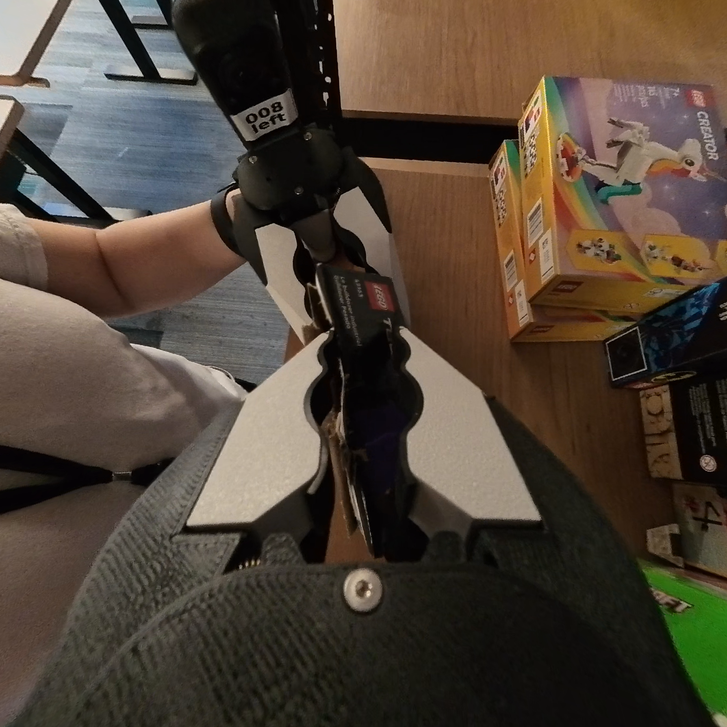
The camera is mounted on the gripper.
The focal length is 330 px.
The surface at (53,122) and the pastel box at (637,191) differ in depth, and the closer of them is the pastel box at (637,191).
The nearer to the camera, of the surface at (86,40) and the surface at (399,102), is the surface at (399,102).
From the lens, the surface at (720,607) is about 0.157 m away.
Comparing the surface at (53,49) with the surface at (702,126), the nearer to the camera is the surface at (702,126).
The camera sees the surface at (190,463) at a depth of 0.076 m.
